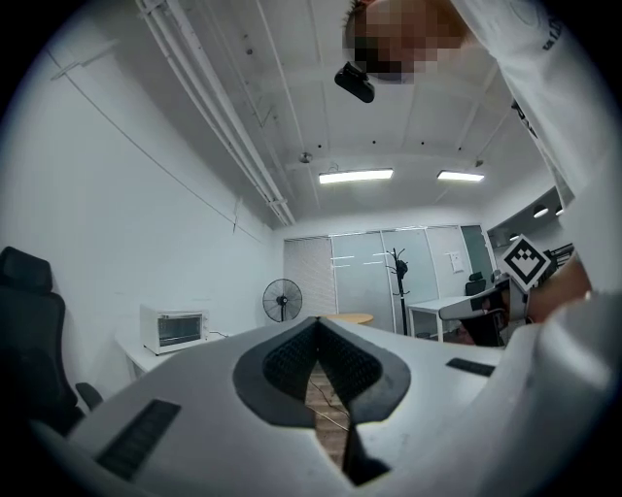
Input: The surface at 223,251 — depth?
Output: roughly 168.9 cm
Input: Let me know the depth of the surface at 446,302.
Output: roughly 187.6 cm
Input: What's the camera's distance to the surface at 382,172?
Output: roughly 199.0 cm
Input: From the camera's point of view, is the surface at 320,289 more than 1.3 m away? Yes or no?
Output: yes
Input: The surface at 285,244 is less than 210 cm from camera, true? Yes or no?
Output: no
